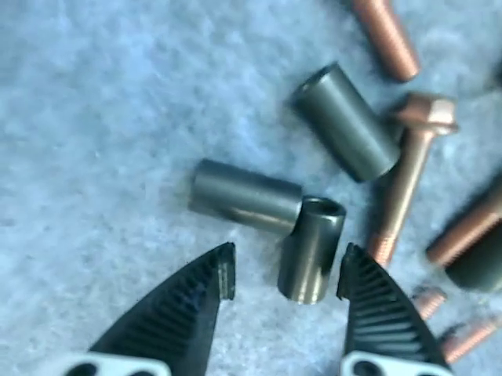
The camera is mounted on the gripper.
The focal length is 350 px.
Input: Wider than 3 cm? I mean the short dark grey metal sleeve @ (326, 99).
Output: no
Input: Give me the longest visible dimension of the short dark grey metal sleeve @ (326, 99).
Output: around 3.6 cm
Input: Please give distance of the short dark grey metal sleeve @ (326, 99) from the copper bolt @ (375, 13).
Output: around 2.7 cm
